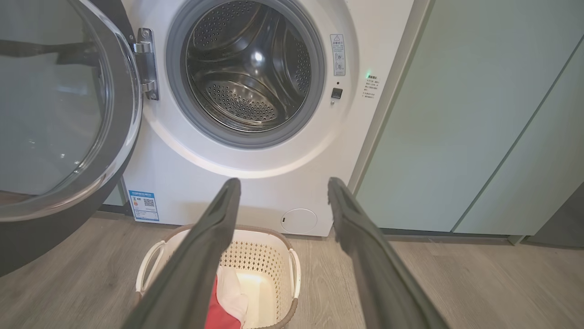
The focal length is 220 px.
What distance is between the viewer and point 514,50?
1.573 ft

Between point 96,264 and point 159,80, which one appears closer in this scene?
point 159,80

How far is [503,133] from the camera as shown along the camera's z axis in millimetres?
592

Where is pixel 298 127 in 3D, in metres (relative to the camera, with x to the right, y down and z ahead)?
(0.016, -0.072, 0.548)

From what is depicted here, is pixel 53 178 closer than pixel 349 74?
Yes

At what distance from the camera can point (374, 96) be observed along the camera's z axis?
1.635 ft

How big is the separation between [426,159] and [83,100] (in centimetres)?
75.3

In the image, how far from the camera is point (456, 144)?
59.4 centimetres

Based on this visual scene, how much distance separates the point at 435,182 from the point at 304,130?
427 mm

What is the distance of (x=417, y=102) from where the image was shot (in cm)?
52.1

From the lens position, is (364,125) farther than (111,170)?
Yes

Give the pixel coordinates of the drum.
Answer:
(249, 69)

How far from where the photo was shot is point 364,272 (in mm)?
68

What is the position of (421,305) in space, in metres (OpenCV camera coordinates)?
(0.031, 0.035, 0.053)

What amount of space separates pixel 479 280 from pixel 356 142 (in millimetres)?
667

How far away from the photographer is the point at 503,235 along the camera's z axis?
2.891ft

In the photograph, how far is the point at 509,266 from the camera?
2.612 feet

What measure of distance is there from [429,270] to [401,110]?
555 mm
